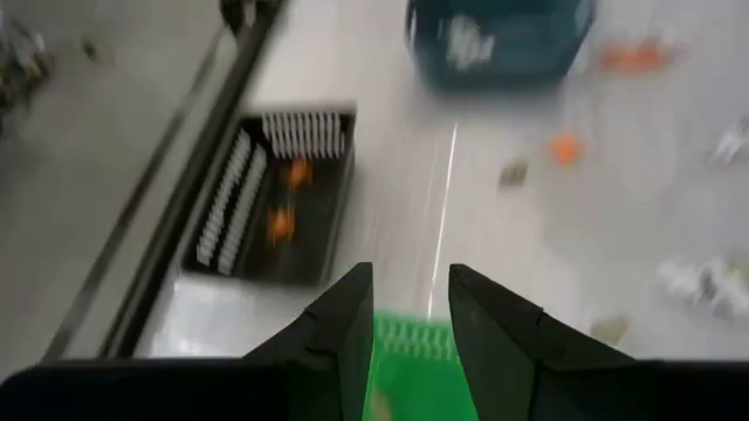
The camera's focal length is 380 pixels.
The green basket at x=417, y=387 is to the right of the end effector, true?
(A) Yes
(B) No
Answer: (A)
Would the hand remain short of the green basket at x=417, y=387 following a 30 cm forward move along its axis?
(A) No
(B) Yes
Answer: (A)
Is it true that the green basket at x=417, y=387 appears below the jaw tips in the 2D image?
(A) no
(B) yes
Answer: (B)
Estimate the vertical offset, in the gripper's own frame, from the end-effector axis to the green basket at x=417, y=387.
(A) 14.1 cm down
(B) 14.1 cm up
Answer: (A)
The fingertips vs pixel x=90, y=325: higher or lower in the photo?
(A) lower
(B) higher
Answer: (B)
